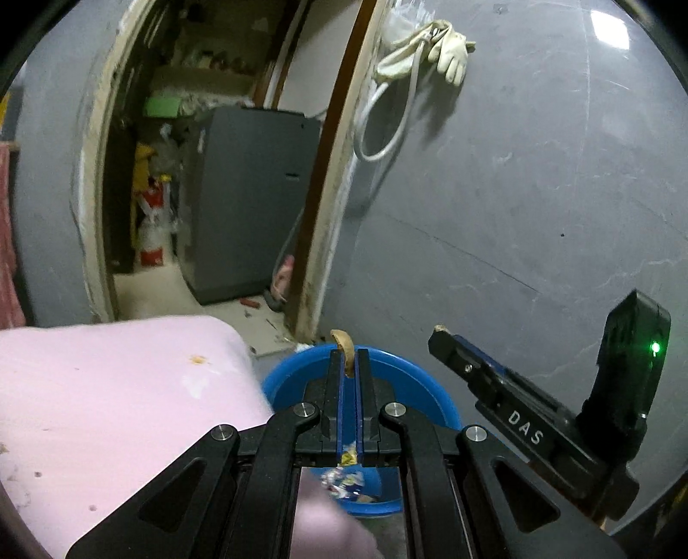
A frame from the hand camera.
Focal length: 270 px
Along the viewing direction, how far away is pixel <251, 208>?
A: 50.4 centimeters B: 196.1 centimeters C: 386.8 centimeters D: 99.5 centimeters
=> D
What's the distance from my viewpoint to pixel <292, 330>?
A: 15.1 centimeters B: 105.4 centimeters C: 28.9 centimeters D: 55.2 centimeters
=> B
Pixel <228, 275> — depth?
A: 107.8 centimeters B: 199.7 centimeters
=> A
